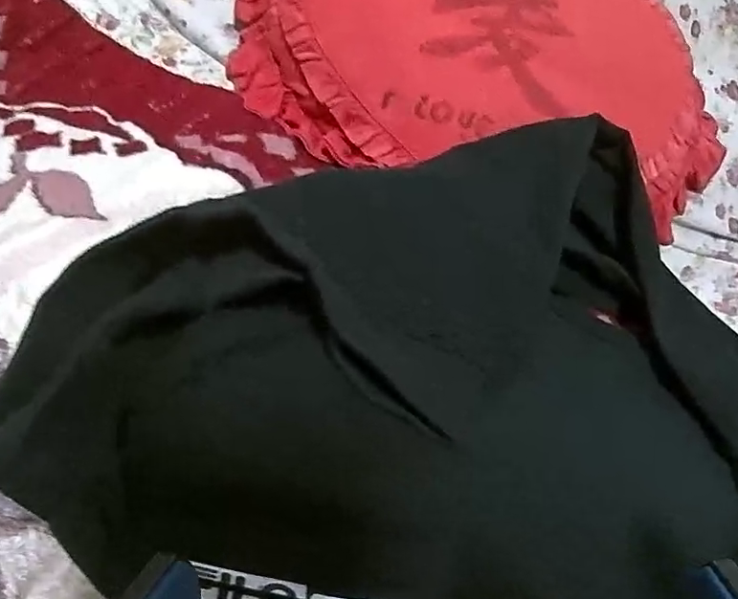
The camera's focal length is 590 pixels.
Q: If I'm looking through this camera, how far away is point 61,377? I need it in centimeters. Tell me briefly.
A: From the viewpoint of this photo, point 61,377 is 16.3 centimeters away.
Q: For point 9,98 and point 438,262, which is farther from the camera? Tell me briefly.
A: Comparing how far point 9,98 and point 438,262 are from the camera, the farther is point 9,98.
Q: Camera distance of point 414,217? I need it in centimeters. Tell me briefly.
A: The estimated depth of point 414,217 from the camera is 29.8 centimeters.
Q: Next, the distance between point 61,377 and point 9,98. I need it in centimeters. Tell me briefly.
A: The 3D distance between point 61,377 and point 9,98 comes to 28.8 centimeters.
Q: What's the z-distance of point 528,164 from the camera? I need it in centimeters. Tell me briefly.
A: Point 528,164 is at a depth of 33.4 centimeters.
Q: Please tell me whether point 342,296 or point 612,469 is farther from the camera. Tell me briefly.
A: Between point 342,296 and point 612,469, the object deeper in the scene is point 612,469.
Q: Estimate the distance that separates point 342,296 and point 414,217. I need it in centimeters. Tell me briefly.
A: In the real scene, point 342,296 and point 414,217 are separated by 9.2 centimeters, point to point.
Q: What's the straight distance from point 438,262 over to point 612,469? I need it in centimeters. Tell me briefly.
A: Point 438,262 and point 612,469 sit about 13.3 centimeters from each other.
